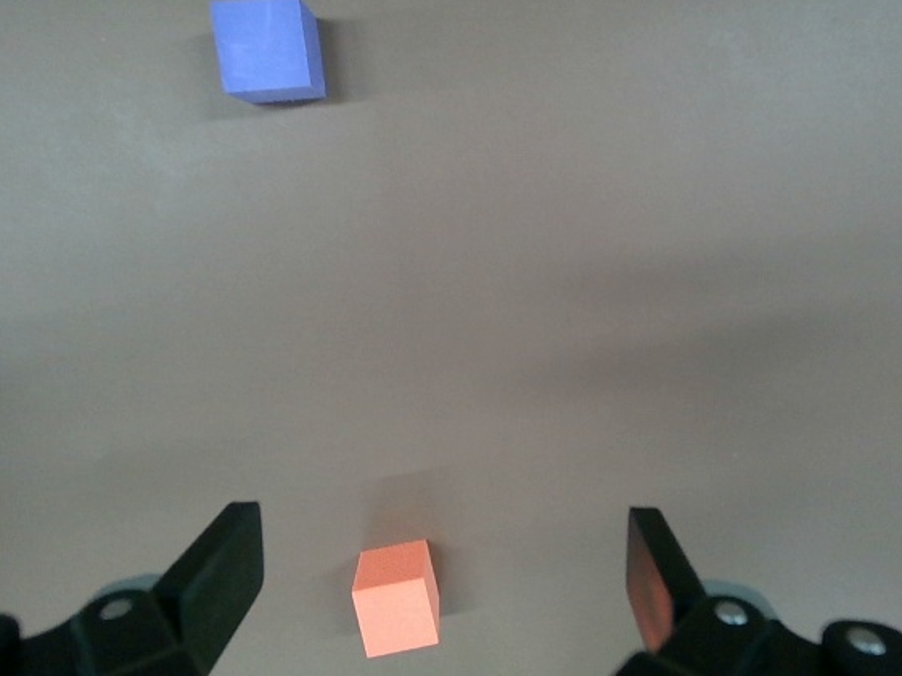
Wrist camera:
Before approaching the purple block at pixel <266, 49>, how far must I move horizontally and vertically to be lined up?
14.0 centimeters to the left / 19.4 centimeters up
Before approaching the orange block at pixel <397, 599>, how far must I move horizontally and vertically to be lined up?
6.3 centimeters to the left / 23.1 centimeters down
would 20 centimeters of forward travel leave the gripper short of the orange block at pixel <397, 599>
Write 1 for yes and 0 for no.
1
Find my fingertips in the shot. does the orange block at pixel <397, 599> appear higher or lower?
lower
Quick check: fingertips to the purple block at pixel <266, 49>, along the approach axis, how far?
28.4 centimeters
